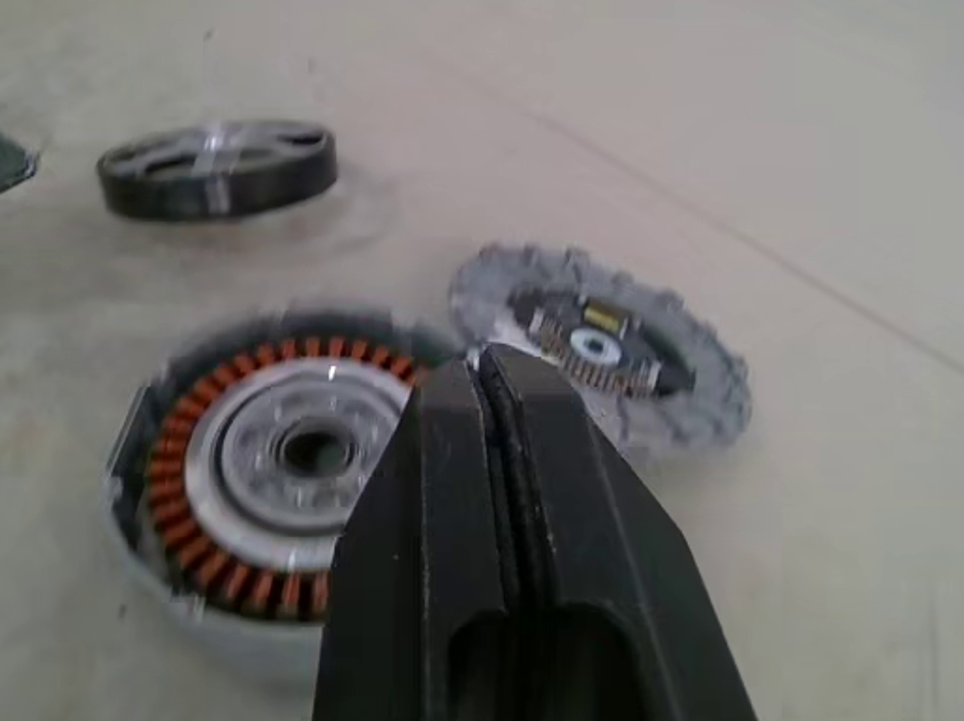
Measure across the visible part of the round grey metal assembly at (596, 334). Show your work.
Real span: about 8.9 cm
Edge pixels: (481, 251), (737, 436)
Span in the image = sqrt((737 - 481)^2 + (436 - 251)^2) = 316 px
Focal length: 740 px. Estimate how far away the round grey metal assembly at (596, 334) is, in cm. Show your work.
Depth = focal length * real span / span in the image = 740 * 8.9 / 316 = 20.8 cm
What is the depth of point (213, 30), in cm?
39.4
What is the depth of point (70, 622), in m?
0.165
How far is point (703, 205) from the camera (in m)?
0.285
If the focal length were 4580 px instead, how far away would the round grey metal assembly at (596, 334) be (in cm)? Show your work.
Depth = focal length * real span / span in the image = 4580 * 8.9 / 316 = 129.0 cm
